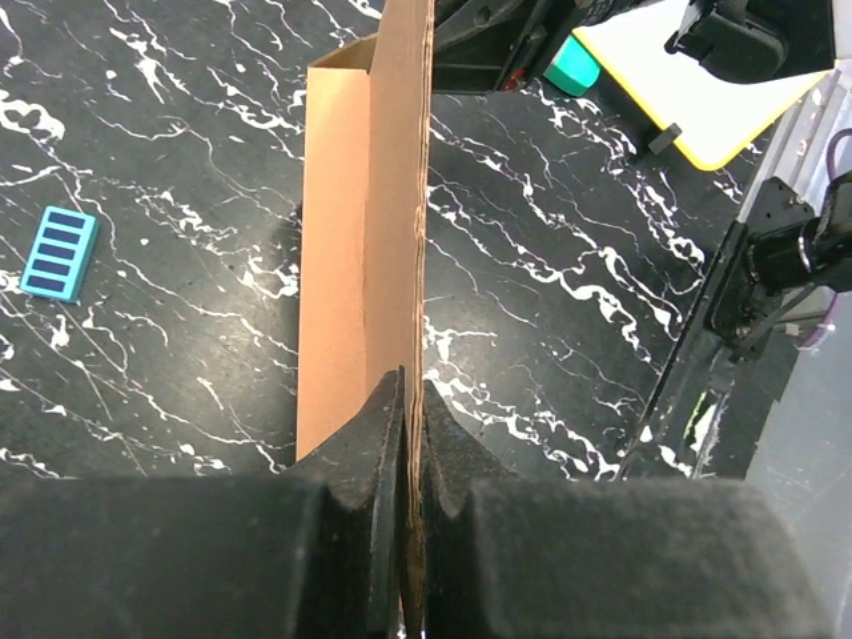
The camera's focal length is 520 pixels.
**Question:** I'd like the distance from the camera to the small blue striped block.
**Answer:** 33.2 cm

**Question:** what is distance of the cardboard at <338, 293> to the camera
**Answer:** 23.6 cm

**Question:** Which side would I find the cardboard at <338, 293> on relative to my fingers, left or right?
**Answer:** Left

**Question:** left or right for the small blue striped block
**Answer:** Left

